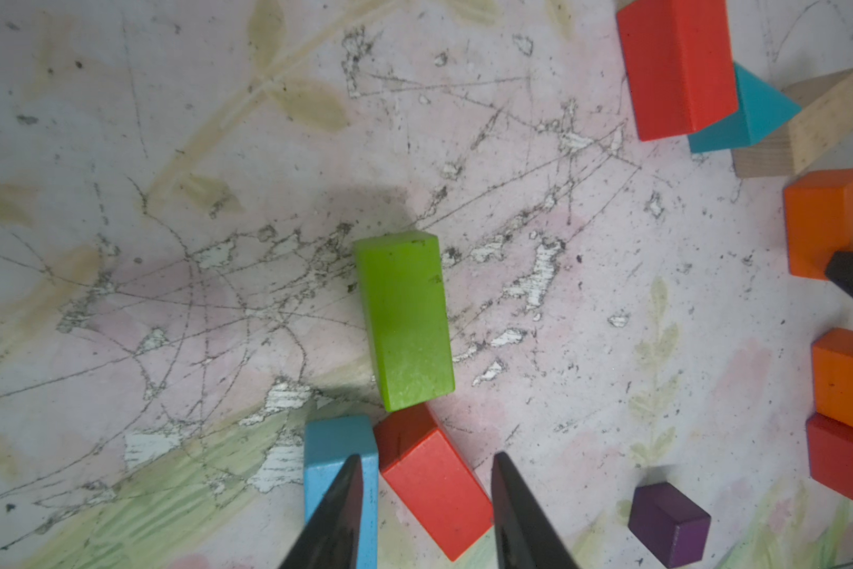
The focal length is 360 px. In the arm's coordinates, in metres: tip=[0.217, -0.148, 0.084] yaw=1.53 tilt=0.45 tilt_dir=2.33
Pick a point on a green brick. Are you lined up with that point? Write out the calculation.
Green brick: at (405, 322)
Where the gripper would land: (391, 397)
Error right in the image ≈ 0.006 m
Error up in the image ≈ 0.028 m
Image right, in the arm's axes = (cos(yaw), sin(yaw)) = (cos(1.53), sin(1.53)) = (0.041, 0.999)
Image up, in the arm's axes = (-sin(yaw), cos(yaw)) = (-0.999, 0.041)
Move = error right × image right + error up × image up = 0.006 × (0.041, 0.999) + 0.028 × (-0.999, 0.041) = (-0.028, 0.007) m
Goal = tip + move = (0.217, -0.148) + (-0.028, 0.007) = (0.189, -0.141) m
Distance to move = √((-0.028)² + 0.007²) = 0.029 m
Lined up (within 0.02 m)? 0.029 ≥ 0.02, so no
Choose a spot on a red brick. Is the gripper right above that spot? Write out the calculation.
Red brick: at (436, 490)
Where the gripper would land: (391, 397)
Error right in the image ≈ 0.019 m
Error up in the image ≈ -0.043 m
Image right, in the arm's axes = (cos(yaw), sin(yaw)) = (cos(1.53), sin(1.53)) = (0.041, 0.999)
Image up, in the arm's axes = (-sin(yaw), cos(yaw)) = (-0.999, 0.041)
Move = error right × image right + error up × image up = 0.019 × (0.041, 0.999) + (-0.043) × (-0.999, 0.041) = (0.044, 0.017) m
Goal = tip + move = (0.217, -0.148) + (0.044, 0.017) = (0.261, -0.131) m
Distance to move = √(0.044² + 0.017²) = 0.047 m
Lined up (within 0.02 m)? 0.047 ≥ 0.02, so no
